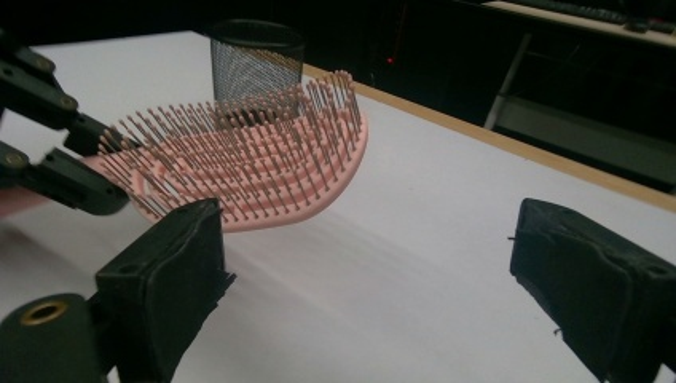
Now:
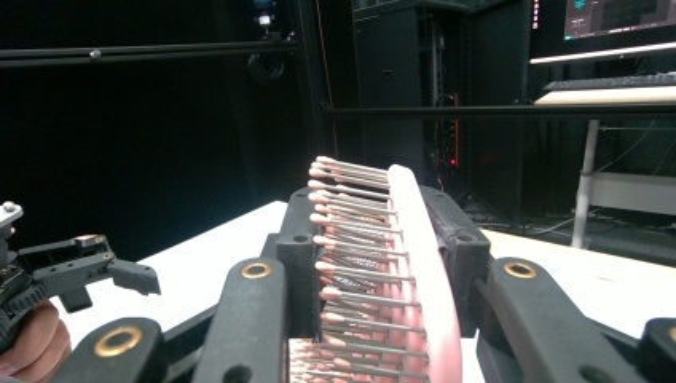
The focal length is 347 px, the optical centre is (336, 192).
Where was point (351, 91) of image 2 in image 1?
out of view
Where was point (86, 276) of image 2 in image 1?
moved
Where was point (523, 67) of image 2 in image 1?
out of view
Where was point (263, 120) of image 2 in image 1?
out of view
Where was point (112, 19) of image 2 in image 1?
out of view
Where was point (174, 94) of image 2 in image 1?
out of view
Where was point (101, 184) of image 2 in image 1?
out of view
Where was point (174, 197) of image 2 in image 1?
[64, 22]
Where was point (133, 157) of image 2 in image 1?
out of view
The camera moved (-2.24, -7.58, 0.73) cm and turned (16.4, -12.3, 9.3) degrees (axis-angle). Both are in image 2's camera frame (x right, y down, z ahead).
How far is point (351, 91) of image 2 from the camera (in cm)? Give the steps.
In image 1: out of view, so can't triangulate
Depth ≈ 146.6 cm
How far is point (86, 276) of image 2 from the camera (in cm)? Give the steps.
In image 1: it moved, so can't triangulate
Depth ≈ 25.1 cm
